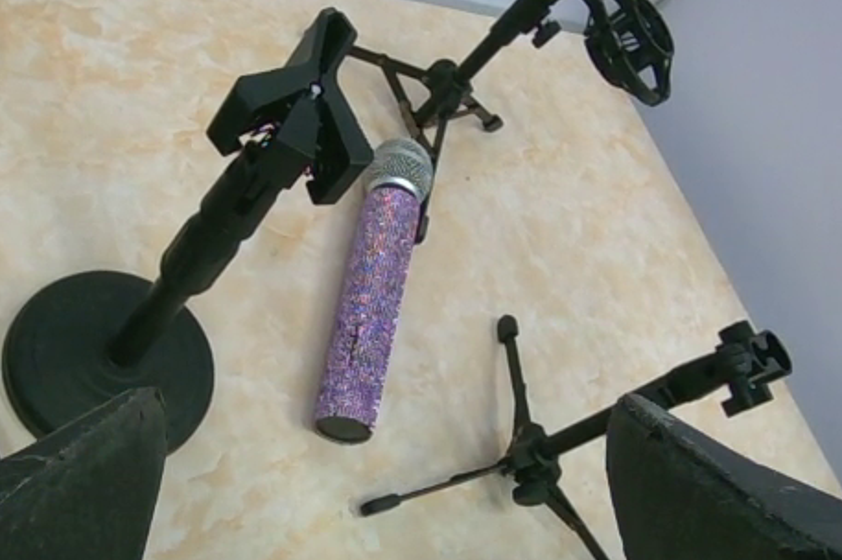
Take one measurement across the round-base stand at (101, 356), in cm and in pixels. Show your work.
Actual size ≈ 10.8 cm
Edges: (4, 346), (212, 368)
Size in the image = √((212 - 4)² + (368 - 346)²) = 209 px
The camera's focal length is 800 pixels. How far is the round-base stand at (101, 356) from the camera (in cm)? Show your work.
Distance from the camera = focal length × actual size / size in the image = 800 × 10.8 / 209 = 41.3 cm
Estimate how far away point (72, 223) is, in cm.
45.5
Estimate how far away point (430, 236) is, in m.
0.620
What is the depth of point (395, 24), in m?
0.731
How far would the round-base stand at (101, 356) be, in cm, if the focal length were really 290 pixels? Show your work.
Distance from the camera = focal length × actual size / size in the image = 290 × 10.8 / 209 = 15.0 cm
